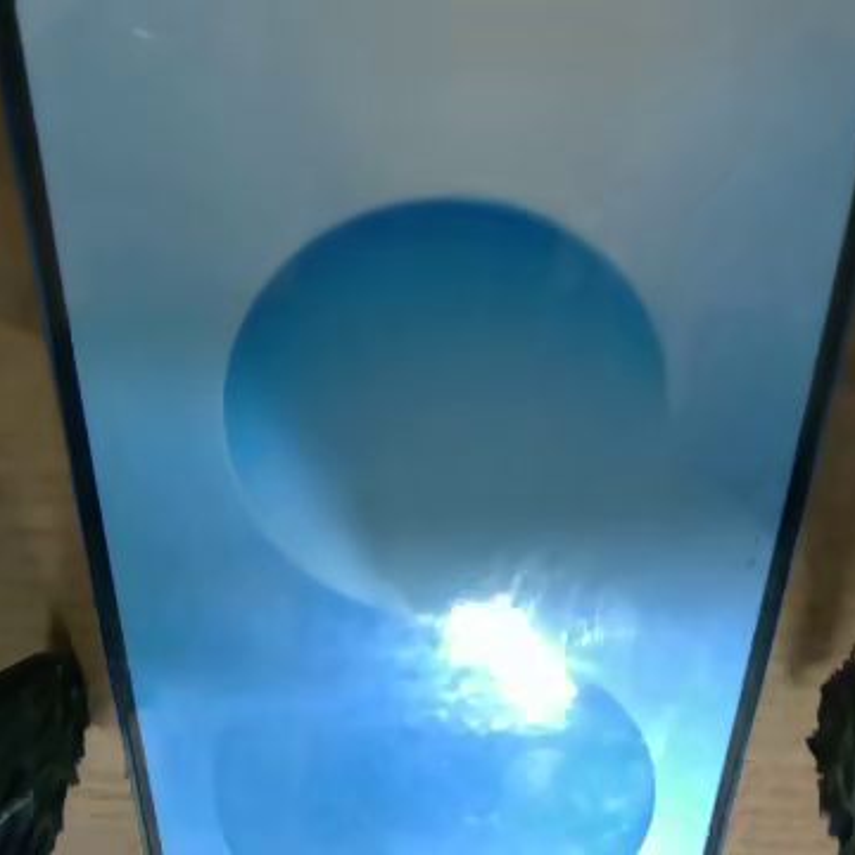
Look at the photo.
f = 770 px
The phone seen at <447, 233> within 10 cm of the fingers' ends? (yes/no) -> Yes
